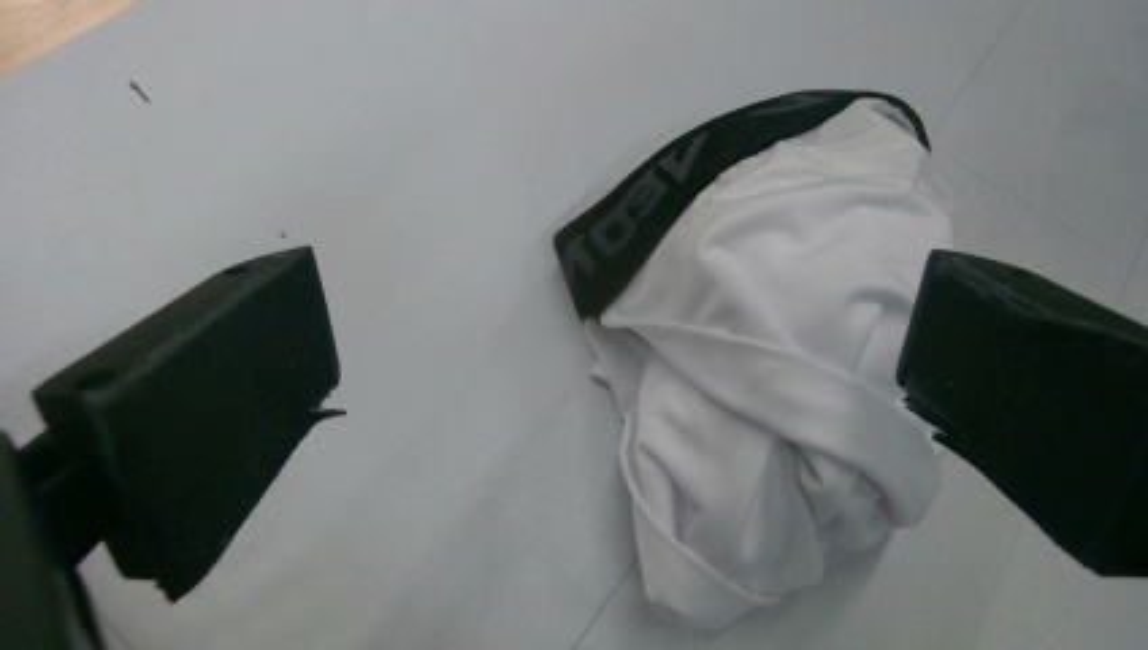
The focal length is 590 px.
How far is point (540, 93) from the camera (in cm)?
24.6
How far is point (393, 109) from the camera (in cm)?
23.7
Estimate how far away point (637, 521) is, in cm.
15.5
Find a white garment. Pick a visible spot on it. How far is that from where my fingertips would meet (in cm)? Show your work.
Where the fingertips would meet: at (600, 299), depth ≈ 10.8 cm
White garment: at (778, 461), depth ≈ 13.4 cm
Forward = object depth − fingertip depth = 13.4 − 10.8 = 2.6 cm
Right of the fingertips ≈ 4.2 cm
Down from the fingertips ≈ 3.6 cm
Straight-line distance = √(forward² + right² + down²) = √(2.6² + 4.2² + 3.6²) = 6.1 cm
